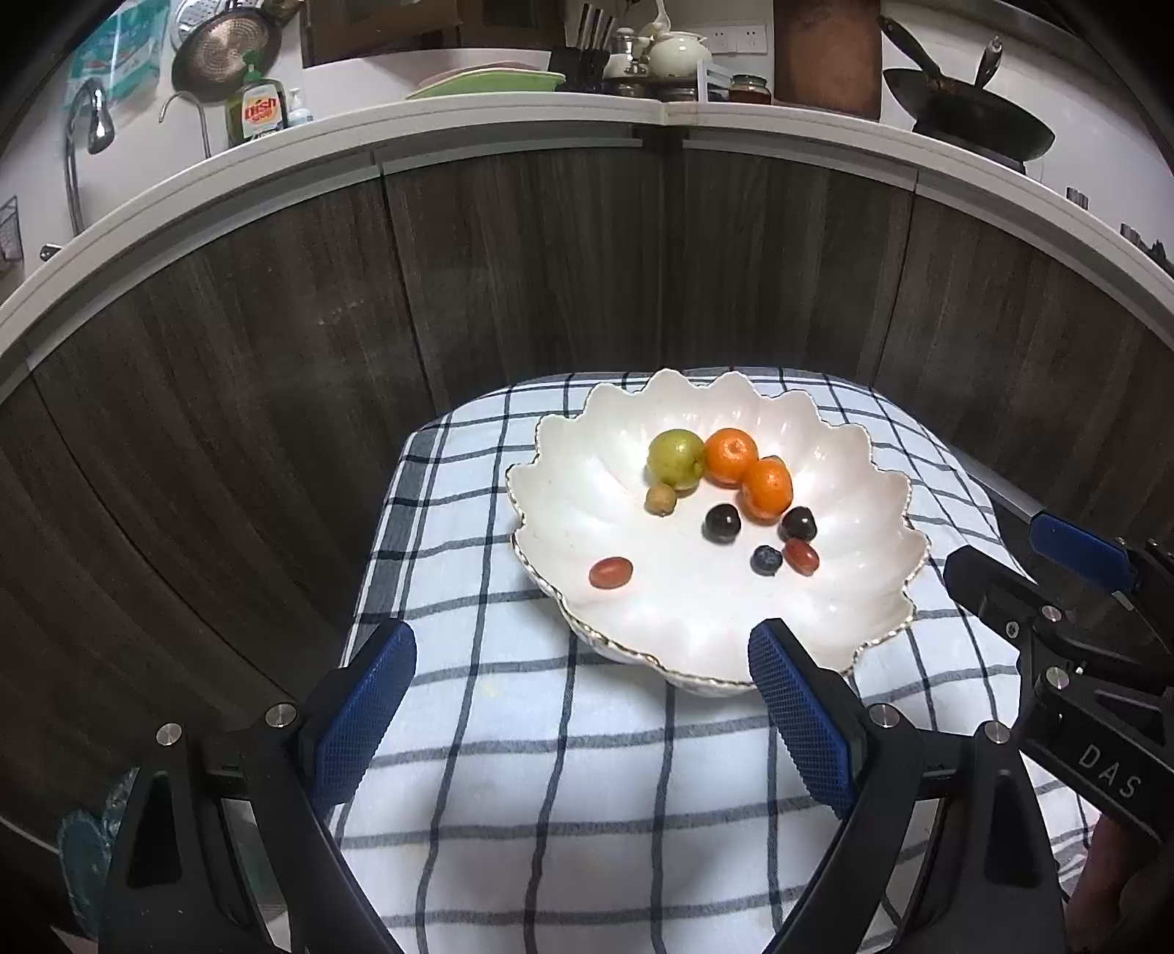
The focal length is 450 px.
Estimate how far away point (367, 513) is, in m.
0.52
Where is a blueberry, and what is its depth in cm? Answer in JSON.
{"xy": [723, 521], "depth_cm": 30.9}
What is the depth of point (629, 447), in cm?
37.1
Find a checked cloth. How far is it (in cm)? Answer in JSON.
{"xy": [552, 800], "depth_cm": 20.3}
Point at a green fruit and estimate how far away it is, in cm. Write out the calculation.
Location: (674, 452)
Edges: (675, 428), (675, 489)
Apparent span = 489 - 428 = 61 px
True span: about 4.7 cm
Distance from the camera = focal length * true span / apparent span = 450 * 4.7 / 61 = 34.7 cm
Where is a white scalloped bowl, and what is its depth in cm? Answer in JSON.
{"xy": [687, 614], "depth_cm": 27.9}
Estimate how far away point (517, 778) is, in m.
0.21
